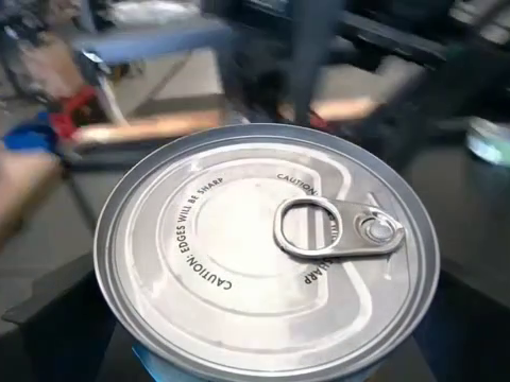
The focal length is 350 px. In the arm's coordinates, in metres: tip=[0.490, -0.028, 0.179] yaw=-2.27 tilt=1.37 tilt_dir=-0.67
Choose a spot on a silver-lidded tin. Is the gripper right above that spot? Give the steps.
Silver-lidded tin: at (268, 255)
Spot straight below the gripper: (260, 254)
Error right in the image ≈ 0.002 m
Error up in the image ≈ -0.019 m
Image right, in the arm's axes = (cos(yaw), sin(yaw)) = (cos(-2.27), sin(-2.27)) = (-0.644, -0.765)
Image up, in the arm's axes = (-sin(yaw), cos(yaw)) = (0.765, -0.644)
Move = error right × image right + error up × image up = 0.002 × (-0.644, -0.765) + (-0.019) × (0.765, -0.644) = (-0.016, 0.011) m
New position = tip + move = (0.490, -0.028) + (-0.016, 0.011) = (0.474, -0.017) m
Distance to move = √((-0.016)² + 0.011²) = 0.019 m
Lined up (within 0.02 m)? 0.019 < 0.02, so yes
